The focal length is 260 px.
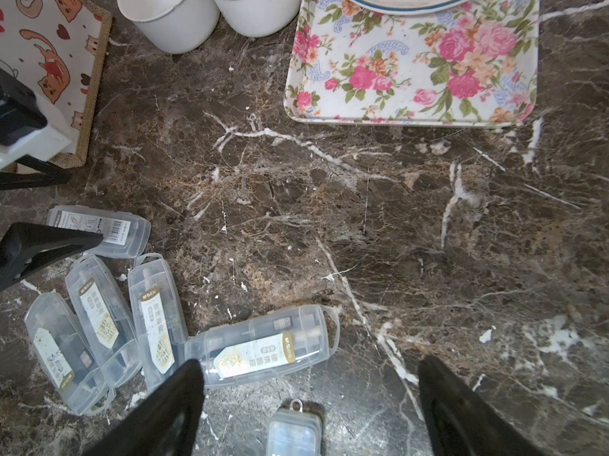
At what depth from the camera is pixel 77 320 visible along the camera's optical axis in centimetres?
28.8

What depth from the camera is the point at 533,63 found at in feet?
0.652

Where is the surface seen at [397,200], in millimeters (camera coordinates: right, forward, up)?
(83, 225, 23)

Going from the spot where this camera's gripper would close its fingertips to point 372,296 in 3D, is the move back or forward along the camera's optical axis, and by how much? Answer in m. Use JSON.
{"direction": "forward", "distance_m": 0.121}

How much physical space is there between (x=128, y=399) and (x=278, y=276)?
19.3 cm

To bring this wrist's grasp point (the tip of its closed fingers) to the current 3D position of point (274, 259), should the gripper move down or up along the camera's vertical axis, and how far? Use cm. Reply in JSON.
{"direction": "up", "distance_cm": 2.2}

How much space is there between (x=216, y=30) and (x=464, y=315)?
0.390 meters

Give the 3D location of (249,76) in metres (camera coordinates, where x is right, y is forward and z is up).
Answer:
(-0.062, 0.291, 0.160)

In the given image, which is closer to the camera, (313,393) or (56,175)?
(313,393)

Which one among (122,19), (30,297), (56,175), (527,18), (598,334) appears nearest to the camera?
(598,334)

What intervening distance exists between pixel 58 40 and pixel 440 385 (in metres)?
0.495

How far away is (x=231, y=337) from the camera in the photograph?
227 mm

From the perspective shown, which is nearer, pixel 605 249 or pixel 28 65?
pixel 605 249

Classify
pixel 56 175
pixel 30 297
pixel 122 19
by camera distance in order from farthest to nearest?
pixel 122 19 → pixel 30 297 → pixel 56 175

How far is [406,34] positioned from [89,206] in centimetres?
40.0

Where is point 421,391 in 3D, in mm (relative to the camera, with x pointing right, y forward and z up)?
(43, 94, -57)

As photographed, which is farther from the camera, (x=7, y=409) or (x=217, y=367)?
(x=7, y=409)

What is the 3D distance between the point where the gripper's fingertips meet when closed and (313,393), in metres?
0.146

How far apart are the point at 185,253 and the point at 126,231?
0.066 metres

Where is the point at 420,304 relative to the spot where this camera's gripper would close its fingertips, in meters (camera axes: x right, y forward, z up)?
(0.091, 0.110, -0.008)

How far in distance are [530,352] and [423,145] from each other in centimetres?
16.9

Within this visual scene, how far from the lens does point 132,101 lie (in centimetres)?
33.2

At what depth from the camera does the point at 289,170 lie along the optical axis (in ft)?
0.844

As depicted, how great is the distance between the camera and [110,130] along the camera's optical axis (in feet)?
1.091

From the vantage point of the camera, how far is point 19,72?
28.1cm

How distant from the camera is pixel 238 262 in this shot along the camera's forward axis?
255 mm

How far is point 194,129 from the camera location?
0.976 ft
